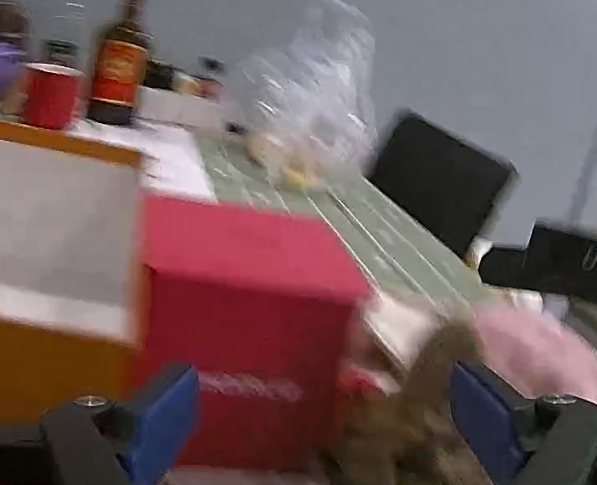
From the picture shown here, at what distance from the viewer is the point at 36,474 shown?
91 mm

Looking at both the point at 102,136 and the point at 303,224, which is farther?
the point at 102,136

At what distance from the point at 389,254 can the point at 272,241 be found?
1.378ft

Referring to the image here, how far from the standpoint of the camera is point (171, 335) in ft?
0.911

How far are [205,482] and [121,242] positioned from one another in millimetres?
224

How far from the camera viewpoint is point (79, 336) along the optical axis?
0.196m

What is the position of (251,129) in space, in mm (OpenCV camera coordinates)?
(-69, -162, 891)

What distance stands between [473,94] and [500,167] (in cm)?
58.8

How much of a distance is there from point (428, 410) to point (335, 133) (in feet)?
2.132

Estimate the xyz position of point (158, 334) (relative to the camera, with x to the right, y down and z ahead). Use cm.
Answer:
(-6.3, 4.2, 27.6)

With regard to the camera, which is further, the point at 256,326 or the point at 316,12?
the point at 316,12

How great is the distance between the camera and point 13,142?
43.3 cm

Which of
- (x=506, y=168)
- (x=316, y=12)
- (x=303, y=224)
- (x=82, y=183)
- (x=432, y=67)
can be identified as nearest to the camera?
(x=303, y=224)

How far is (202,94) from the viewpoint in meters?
1.114

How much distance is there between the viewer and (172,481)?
0.301 metres

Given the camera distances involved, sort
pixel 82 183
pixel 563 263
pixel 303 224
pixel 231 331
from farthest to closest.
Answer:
pixel 82 183
pixel 303 224
pixel 231 331
pixel 563 263

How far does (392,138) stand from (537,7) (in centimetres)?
55.8

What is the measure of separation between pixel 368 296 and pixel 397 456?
0.080m

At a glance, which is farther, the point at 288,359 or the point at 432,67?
the point at 432,67

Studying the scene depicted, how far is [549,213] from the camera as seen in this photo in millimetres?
1585

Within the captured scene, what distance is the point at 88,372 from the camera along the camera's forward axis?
7.86 inches

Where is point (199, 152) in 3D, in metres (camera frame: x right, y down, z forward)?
(-0.155, -0.141, 0.965)

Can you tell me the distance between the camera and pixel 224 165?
925mm
